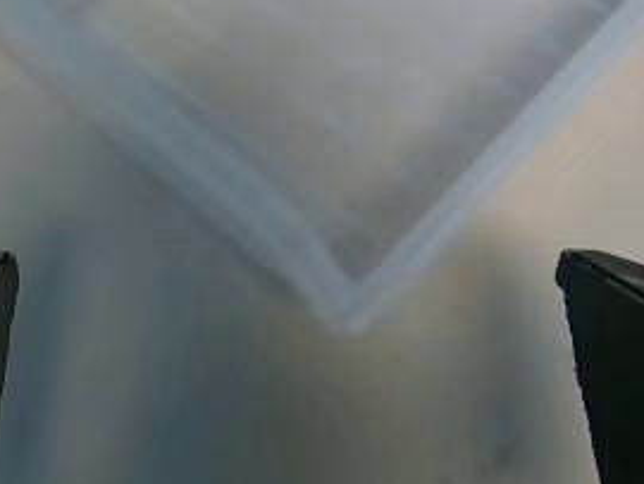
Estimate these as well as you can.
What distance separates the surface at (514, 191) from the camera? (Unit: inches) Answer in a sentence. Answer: The depth of the surface at (514, 191) is 7 in.
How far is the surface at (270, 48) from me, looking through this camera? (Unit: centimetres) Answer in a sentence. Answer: The distance between the lens and the surface at (270, 48) is 19 cm.
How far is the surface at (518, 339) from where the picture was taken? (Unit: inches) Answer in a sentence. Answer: The camera sees the surface at (518, 339) at a depth of 7 in.
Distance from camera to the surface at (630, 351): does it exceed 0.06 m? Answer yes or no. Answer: Yes.
